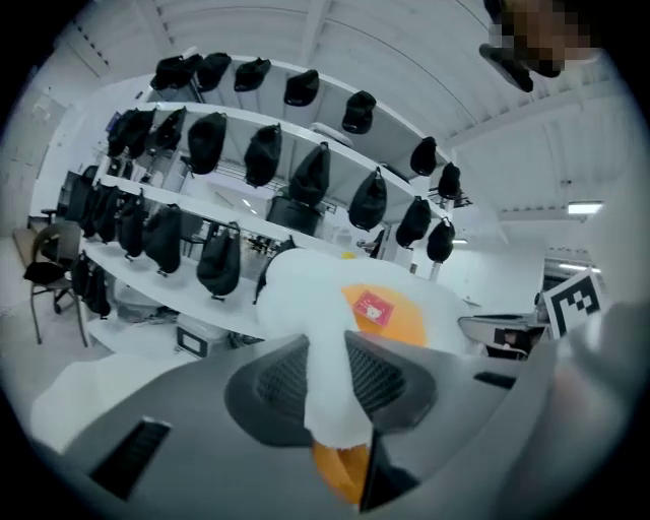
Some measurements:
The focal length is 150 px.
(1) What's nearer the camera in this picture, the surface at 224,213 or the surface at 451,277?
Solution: The surface at 224,213.
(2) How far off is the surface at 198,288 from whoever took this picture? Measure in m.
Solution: Around 0.589m.
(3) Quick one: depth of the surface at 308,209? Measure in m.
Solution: Around 0.751m.
